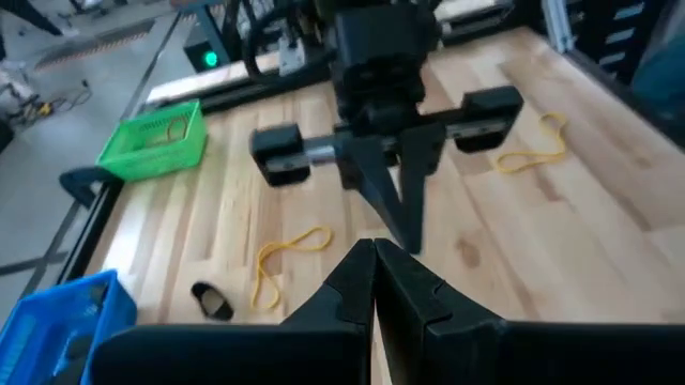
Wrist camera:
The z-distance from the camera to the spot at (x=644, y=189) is 35 centimeters.
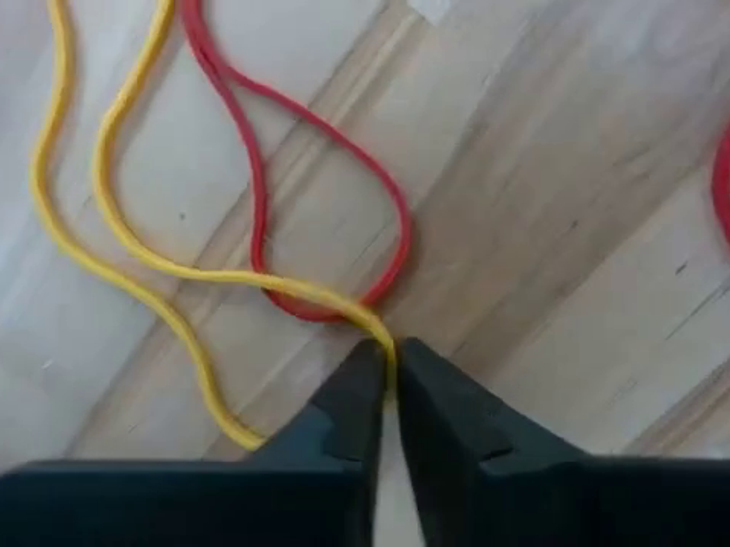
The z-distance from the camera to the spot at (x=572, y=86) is 10 centimeters.
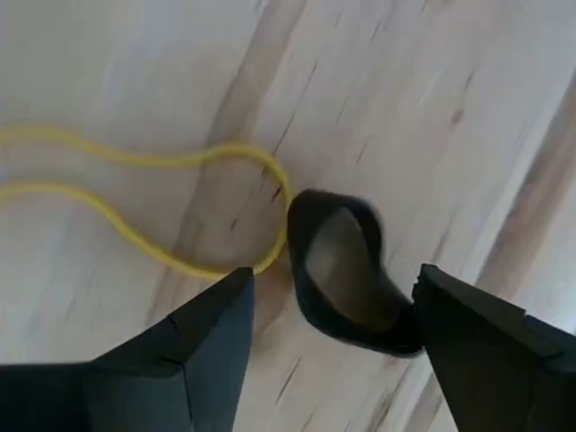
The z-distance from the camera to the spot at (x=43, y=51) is 11 centimeters.
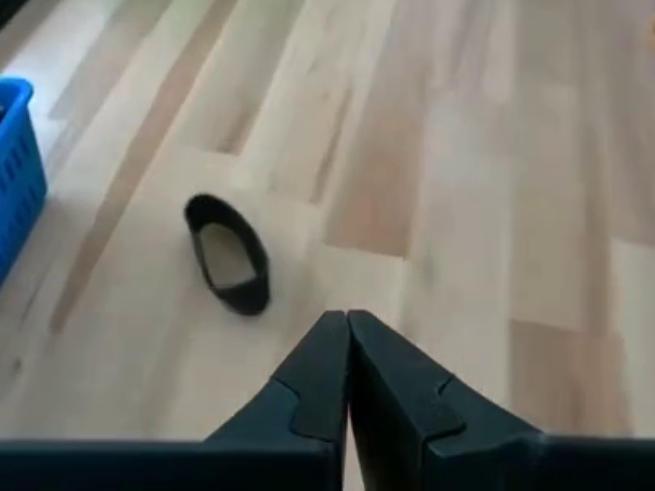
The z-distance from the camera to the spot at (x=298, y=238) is 24 centimeters.
